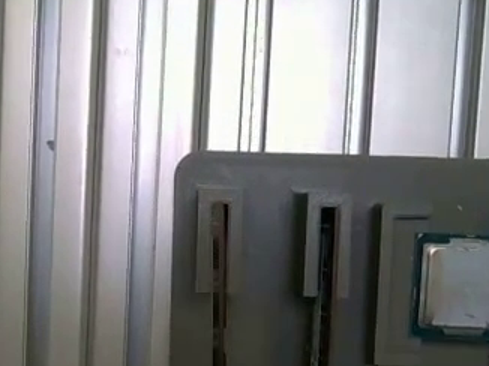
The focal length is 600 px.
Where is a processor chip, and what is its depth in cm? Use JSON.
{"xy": [465, 273], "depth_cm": 20.3}
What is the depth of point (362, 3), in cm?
22.0
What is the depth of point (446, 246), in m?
0.203
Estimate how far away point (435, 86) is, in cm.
21.8
